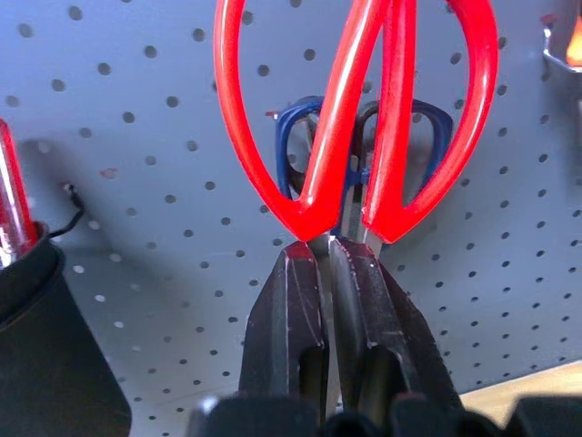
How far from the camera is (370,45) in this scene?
8.6 centimetres

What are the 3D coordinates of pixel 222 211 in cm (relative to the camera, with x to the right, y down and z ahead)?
(-4.0, -0.5, 21.0)

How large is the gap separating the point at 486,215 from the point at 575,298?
4.86 inches

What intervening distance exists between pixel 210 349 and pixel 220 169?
14.7cm

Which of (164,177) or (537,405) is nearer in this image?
(537,405)

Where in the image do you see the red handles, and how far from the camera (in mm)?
[390,118], 95 mm

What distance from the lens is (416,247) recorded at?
236 mm

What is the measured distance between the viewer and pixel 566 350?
0.995 ft

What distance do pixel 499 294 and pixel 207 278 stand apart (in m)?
0.213

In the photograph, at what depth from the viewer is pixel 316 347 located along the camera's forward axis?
63 millimetres

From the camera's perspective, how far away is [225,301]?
0.247 metres

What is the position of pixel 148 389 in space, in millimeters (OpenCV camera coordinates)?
(-116, 138, 291)

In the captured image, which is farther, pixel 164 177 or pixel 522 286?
pixel 522 286

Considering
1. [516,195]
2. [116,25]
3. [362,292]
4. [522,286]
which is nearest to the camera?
[362,292]

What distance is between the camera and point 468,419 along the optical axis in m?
0.051

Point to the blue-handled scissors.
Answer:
[296,137]

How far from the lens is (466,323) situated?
27.8 cm

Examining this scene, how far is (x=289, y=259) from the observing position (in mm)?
84
